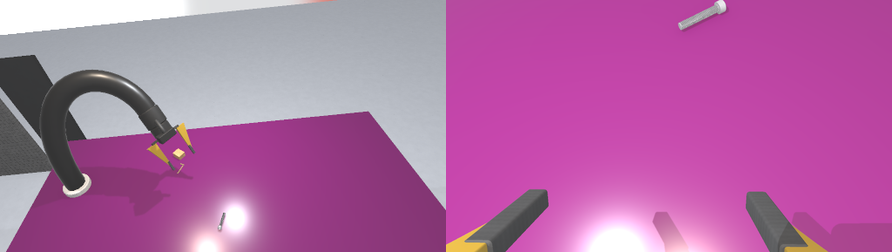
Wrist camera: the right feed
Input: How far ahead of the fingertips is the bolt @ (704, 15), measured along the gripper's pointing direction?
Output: 186 millimeters
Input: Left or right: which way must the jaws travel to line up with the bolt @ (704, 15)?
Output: right
